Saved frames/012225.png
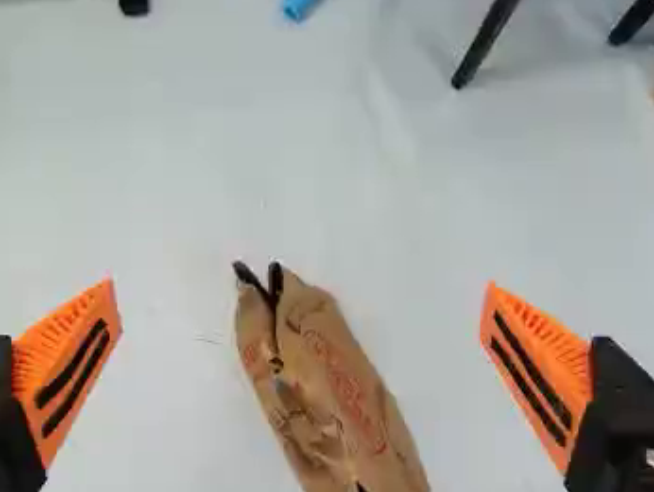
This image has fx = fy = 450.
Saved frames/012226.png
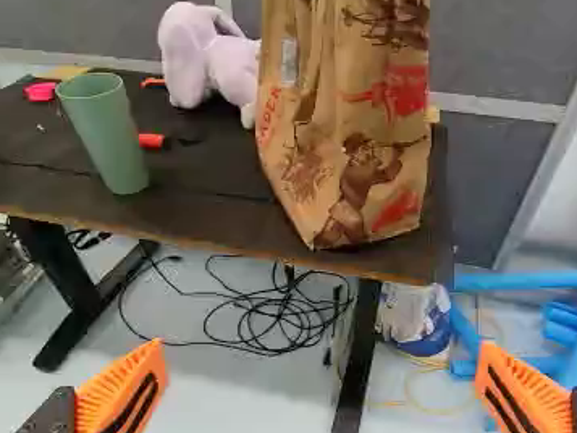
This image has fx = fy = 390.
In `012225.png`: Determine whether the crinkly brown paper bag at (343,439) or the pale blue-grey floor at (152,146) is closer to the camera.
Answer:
the crinkly brown paper bag
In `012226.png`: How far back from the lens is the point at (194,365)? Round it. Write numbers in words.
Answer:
one hundred twelve centimetres
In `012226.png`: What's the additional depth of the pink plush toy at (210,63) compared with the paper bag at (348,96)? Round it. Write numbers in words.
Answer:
forty-six centimetres
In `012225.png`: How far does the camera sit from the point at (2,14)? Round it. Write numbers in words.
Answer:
one hundred centimetres
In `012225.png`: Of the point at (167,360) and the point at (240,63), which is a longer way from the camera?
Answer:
the point at (240,63)
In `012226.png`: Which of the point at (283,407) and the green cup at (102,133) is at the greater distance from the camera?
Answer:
the point at (283,407)
